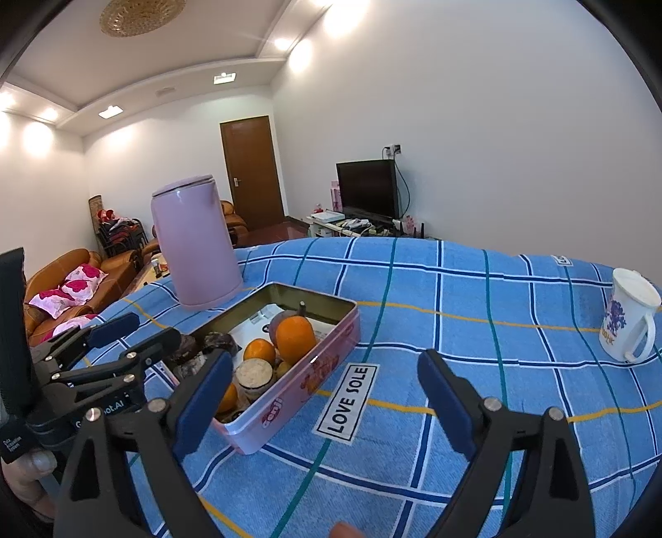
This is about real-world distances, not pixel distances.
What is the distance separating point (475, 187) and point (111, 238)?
4.48m

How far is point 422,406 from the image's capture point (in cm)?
19.7

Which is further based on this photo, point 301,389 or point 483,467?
point 301,389

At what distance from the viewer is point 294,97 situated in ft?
9.31

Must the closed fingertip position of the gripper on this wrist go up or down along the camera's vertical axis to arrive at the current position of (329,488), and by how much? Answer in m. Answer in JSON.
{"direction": "down", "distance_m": 0.113}

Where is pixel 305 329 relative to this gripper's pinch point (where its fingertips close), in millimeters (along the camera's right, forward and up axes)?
(-18, 106, -6)

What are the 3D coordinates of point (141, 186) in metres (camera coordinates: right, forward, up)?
(-3.062, 3.227, 1.623)

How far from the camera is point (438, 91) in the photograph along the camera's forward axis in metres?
1.10

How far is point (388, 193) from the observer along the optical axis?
5.654 feet

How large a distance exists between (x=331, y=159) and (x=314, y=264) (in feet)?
8.17

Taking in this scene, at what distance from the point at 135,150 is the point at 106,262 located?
1996mm

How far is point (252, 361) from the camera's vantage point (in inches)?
9.19

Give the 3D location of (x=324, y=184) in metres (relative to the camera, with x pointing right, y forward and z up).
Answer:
(0.014, 2.880, 1.184)

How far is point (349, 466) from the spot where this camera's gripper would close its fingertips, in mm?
110

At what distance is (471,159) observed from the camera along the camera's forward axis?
1.13 metres

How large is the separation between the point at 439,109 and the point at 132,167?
4.44 meters

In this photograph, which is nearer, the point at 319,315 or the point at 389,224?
the point at 319,315

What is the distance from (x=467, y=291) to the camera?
327 mm

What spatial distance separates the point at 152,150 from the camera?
3.10m

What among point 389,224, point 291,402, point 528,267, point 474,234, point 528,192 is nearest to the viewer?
point 291,402

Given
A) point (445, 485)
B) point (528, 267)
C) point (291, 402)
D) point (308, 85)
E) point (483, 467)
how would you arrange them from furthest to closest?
point (308, 85), point (528, 267), point (291, 402), point (445, 485), point (483, 467)

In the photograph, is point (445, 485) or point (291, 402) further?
point (291, 402)

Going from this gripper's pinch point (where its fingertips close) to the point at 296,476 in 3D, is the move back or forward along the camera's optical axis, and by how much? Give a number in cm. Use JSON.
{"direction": "forward", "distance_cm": 2.4}

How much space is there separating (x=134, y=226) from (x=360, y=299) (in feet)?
13.81

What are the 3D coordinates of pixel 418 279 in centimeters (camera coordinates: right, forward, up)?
(14.3, 36.5, 0.6)

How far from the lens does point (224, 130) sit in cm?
356.5

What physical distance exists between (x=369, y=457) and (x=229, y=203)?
13.587ft
